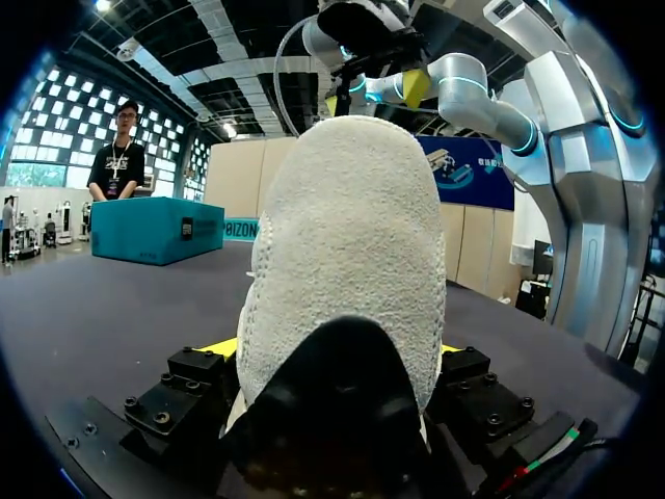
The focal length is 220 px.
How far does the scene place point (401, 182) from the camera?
62 mm

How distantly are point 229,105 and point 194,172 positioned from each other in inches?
97.63

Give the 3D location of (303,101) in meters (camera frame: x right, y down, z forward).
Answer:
(-0.779, -4.466, 5.241)

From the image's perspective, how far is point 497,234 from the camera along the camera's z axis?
6.899ft

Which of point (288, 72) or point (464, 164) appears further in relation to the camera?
point (288, 72)

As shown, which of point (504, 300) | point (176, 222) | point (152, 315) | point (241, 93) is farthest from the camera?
point (241, 93)

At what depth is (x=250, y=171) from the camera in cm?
234.7

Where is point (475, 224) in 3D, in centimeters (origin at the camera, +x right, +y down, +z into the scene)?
(167.5, -35.5, 213.0)

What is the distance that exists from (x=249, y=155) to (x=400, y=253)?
2.748 metres

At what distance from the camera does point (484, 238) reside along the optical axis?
2133 mm

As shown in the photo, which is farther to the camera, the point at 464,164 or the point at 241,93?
the point at 241,93

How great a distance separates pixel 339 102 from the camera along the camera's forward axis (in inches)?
8.33

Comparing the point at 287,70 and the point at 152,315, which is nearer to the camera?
the point at 152,315

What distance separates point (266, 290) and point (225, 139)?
8.362 meters

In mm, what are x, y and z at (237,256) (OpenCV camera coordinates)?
(-257, 4, 569)

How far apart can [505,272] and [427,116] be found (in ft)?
16.323

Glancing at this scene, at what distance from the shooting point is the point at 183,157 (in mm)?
5582

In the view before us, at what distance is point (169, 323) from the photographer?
157 mm

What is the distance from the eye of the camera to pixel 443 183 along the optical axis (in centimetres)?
169.1

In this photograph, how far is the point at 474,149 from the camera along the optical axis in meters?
1.486

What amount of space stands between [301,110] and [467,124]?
666.8 cm

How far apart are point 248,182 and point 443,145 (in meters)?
2.127

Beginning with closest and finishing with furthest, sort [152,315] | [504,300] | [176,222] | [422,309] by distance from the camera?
1. [422,309]
2. [152,315]
3. [176,222]
4. [504,300]
